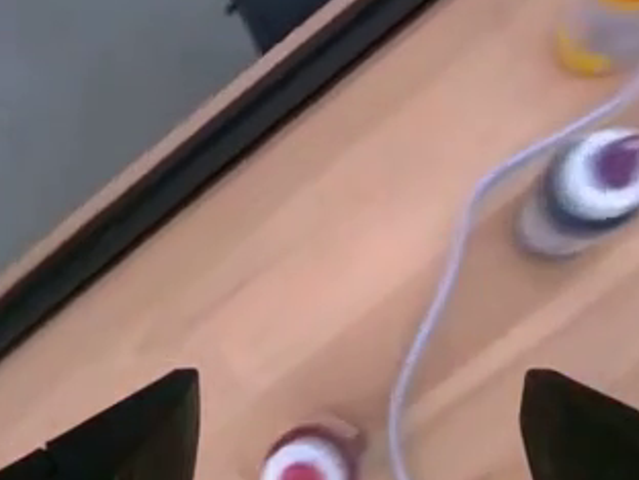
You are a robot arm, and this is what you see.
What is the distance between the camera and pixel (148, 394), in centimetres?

About 9.1 centimetres from the camera.

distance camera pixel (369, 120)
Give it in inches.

13.2 inches or so.

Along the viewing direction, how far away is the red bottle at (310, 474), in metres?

0.230 metres, roughly.

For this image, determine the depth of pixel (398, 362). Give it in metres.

Maybe 0.312 metres.

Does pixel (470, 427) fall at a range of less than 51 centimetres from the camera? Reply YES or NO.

YES.

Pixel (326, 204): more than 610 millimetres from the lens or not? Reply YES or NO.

NO.

